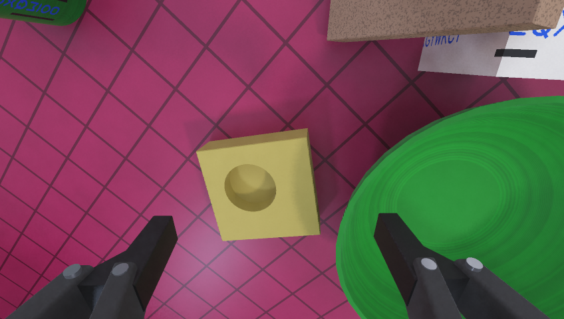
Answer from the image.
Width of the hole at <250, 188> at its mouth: 0.040 meters
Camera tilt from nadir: 22°
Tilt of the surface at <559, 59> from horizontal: 0°
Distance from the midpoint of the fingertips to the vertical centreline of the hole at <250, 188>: 0.037 meters
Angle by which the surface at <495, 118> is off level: 57°
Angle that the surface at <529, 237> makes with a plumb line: 49°
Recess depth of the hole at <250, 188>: 0.014 meters
